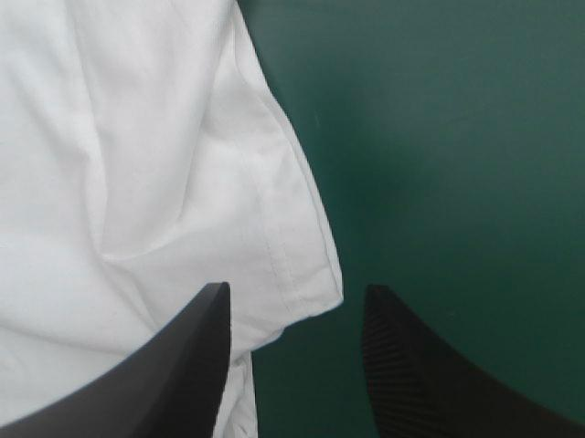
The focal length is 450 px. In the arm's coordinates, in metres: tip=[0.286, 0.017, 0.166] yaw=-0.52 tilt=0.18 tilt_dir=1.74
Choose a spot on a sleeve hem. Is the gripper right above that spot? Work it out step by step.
Sleeve hem: pixel (302, 236)
Going straight down, the gripper lands at: (312, 244)
Gap right in the picture ≈ -0.005 m
Gap up in the picture ≈ 0.002 m
Picture right, in the arm's axes = (cos(yaw), sin(yaw)) = (cos(-0.52), sin(-0.52)) = (0.868, -0.497)
Picture up, in the arm's axes = (-sin(yaw), cos(yaw)) = (0.497, 0.868)
Move = gap right × picture right + gap up × picture up = -0.005 × (0.868, -0.497) + 0.002 × (0.497, 0.868) = (-0.003, 0.004) m
New position = tip + move = (0.286, 0.017) + (-0.003, 0.004) = (0.283, 0.021) m
Distance to move = √((-0.003)² + 0.004²) = 0.005 m
Lined up (within 0.02 m)? 0.005 < 0.02, so yes
